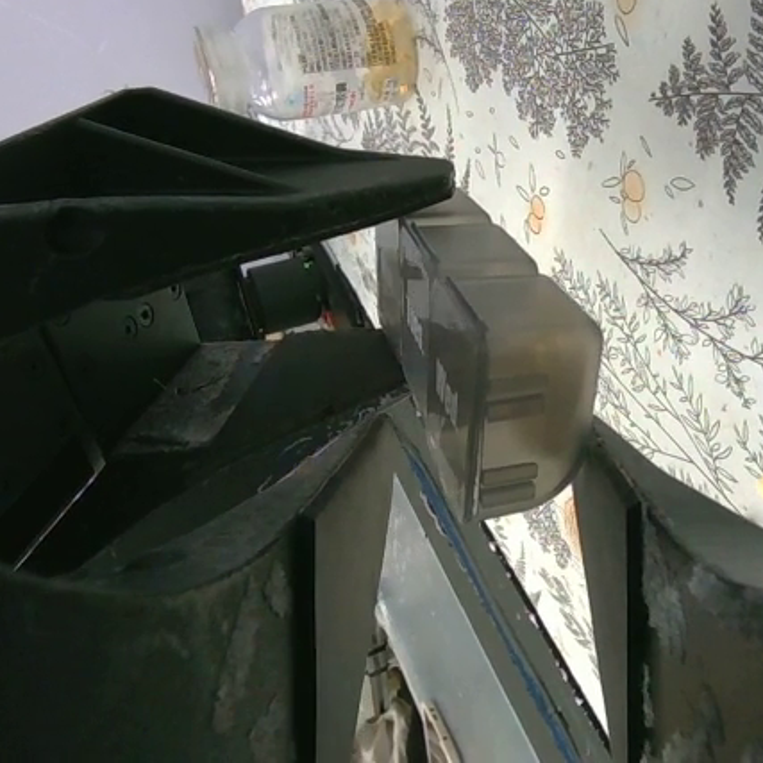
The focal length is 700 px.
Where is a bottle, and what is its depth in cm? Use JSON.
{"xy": [293, 61], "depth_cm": 31.0}
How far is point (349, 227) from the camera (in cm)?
14.5
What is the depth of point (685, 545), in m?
0.079
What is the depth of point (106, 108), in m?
0.154
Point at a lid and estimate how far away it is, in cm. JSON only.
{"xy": [222, 65], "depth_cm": 30.1}
